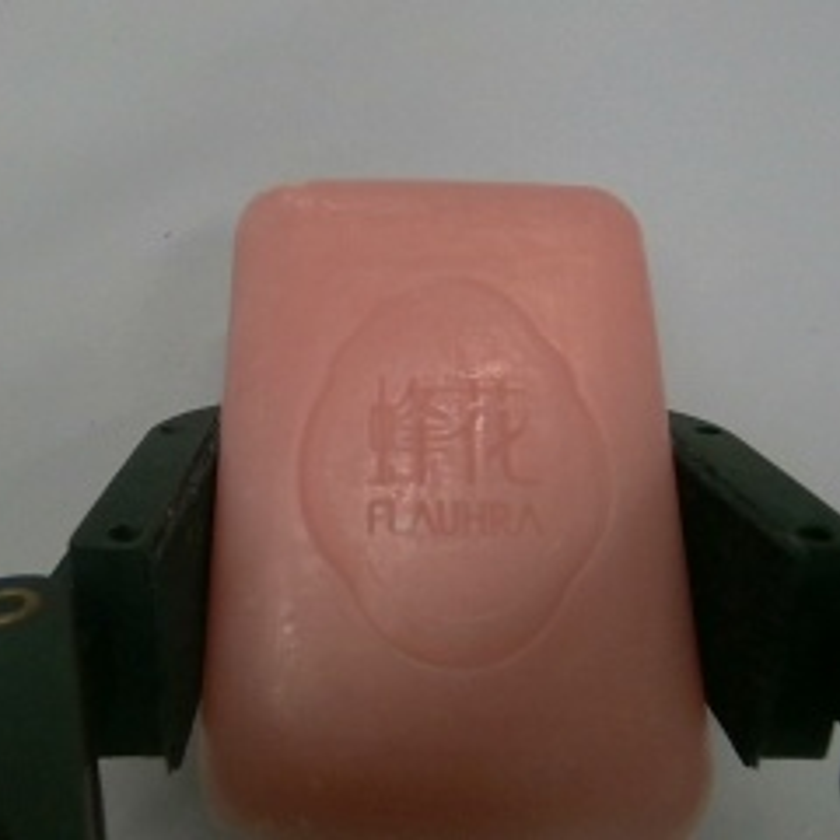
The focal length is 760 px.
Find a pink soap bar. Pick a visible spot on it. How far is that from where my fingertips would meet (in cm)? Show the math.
Where the fingertips would meet: at (415, 470), depth ≈ 11.4 cm
Pink soap bar: at (456, 680), depth ≈ 7.3 cm
Forward = object depth - fingertip depth = 7.3 - 11.4 = -4.1 cm
Right of the fingertips ≈ 0.1 cm
Down from the fingertips ≈ 1.7 cm
Total distance = √(forward² + right² + down²) = √((-4.1)² + 0.1² + 1.7²) = 4.4 cm
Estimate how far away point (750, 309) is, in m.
0.121
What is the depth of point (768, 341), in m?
0.120
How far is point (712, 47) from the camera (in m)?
0.138
